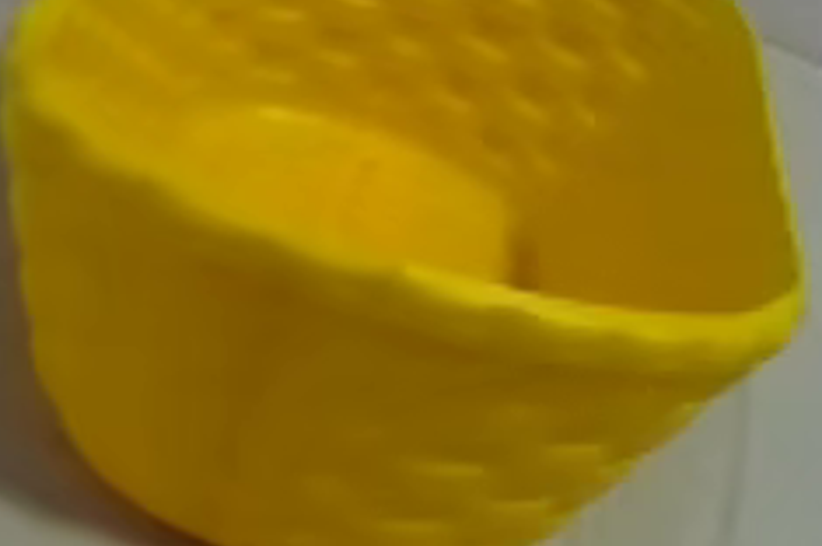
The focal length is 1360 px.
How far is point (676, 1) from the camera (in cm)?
43.8
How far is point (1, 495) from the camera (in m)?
0.340
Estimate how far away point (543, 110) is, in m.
0.473
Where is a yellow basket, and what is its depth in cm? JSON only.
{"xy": [421, 187], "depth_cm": 47.9}
